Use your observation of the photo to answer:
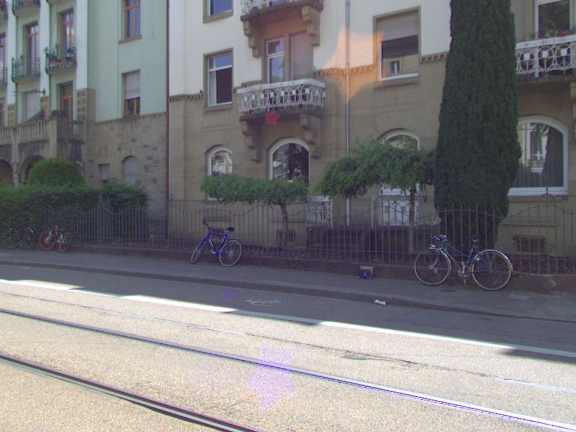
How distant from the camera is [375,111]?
739 inches

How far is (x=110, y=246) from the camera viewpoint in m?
18.7

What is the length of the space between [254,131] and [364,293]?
11.3m

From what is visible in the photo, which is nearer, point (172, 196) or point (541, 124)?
point (541, 124)

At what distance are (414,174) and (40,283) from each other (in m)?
8.15

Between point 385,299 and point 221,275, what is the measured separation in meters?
4.03

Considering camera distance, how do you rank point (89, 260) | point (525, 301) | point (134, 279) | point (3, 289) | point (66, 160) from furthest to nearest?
point (66, 160) > point (89, 260) > point (134, 279) > point (3, 289) > point (525, 301)

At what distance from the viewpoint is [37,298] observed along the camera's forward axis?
9701mm

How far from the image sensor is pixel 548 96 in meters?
15.6

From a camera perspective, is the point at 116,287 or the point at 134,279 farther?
the point at 134,279

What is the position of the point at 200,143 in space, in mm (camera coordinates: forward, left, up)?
(23083, 3526, 2801)

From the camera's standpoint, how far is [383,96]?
61.2 feet

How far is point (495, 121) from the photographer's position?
37.1 feet

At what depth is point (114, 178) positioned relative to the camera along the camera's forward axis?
25821 mm

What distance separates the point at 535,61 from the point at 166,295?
1164 centimetres

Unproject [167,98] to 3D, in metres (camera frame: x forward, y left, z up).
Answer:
(23.78, 4.97, 4.73)

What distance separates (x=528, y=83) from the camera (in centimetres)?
1483

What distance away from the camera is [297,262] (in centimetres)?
1320

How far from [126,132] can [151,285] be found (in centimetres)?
1531

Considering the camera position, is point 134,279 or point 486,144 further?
point 134,279

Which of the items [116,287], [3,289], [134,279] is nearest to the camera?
[3,289]

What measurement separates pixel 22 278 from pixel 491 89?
10.5 meters

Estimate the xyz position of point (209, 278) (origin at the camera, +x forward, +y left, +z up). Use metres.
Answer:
(12.13, 1.64, -1.27)
